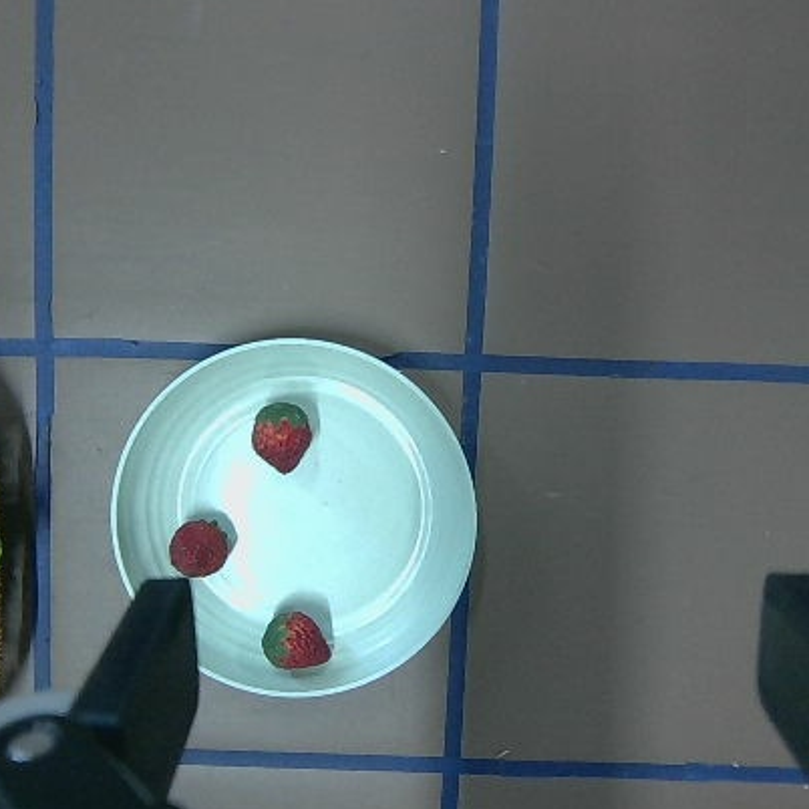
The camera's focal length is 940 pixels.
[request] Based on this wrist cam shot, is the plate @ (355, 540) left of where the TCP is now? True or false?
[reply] true
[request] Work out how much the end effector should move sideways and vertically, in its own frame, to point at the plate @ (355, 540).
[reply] left 4.9 centimeters; down 13.2 centimeters
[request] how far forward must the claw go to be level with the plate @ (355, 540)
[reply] about 34.5 centimeters
